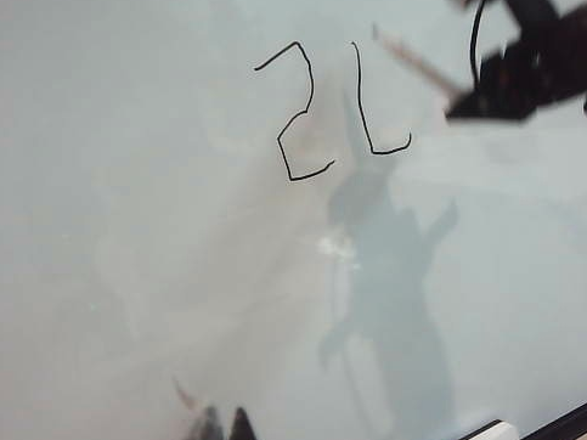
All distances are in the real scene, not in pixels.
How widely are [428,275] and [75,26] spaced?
462mm

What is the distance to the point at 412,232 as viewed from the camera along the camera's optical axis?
0.645m

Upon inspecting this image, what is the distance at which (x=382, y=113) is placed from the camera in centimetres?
60.7

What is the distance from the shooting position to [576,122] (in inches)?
27.91

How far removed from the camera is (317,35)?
0.568 m

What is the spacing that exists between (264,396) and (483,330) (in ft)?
0.950

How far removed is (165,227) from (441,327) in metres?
0.357

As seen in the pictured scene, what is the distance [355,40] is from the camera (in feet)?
1.914

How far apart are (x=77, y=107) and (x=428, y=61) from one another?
0.376 m

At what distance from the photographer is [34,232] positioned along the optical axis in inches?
19.71

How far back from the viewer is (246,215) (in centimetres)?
57.0

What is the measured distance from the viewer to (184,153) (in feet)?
1.764

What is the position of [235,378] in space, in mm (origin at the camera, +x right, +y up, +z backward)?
(-63, -170, -594)

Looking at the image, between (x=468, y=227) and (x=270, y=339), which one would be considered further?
(x=468, y=227)

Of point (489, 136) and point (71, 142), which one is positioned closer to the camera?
point (71, 142)

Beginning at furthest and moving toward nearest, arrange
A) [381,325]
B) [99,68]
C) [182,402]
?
[381,325], [182,402], [99,68]

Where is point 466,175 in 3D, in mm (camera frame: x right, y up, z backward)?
(204, 53, -660)
